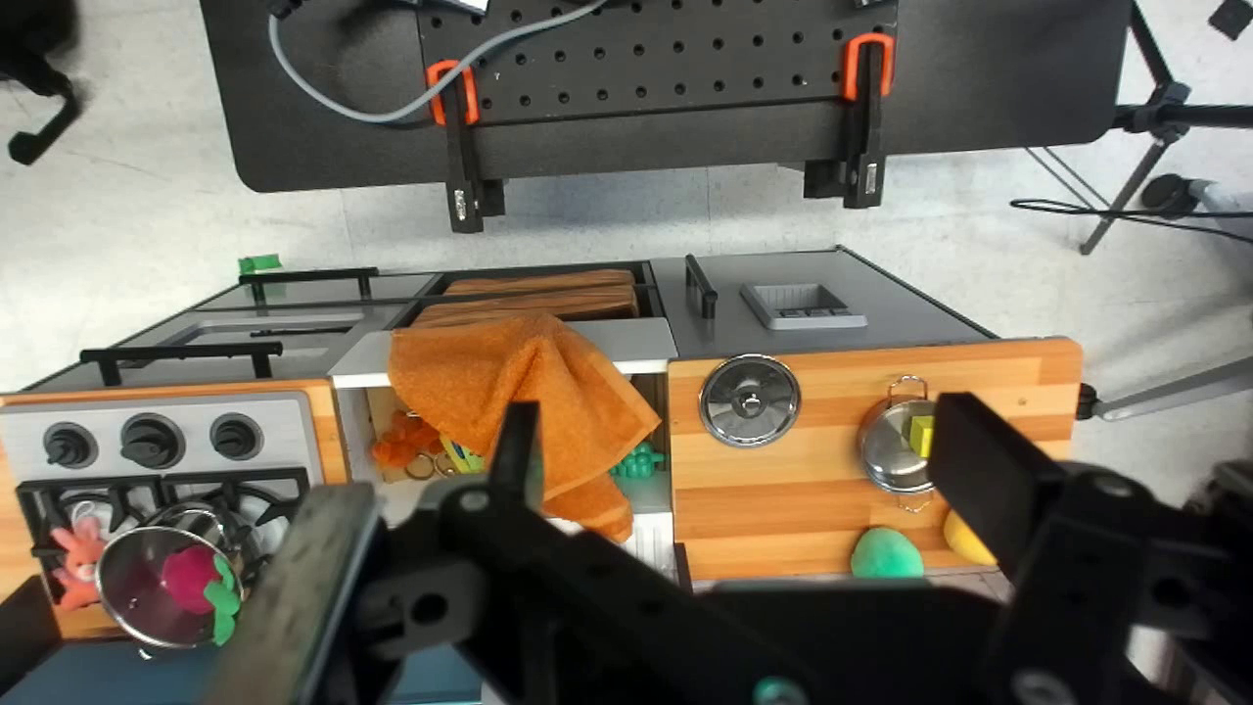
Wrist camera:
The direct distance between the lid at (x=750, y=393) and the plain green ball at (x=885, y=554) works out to nine inches.
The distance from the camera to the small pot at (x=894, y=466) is thirty inches.
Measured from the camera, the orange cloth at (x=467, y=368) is twenty-eight inches away.
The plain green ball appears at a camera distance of thirty-one inches.
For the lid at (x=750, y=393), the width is four inches.
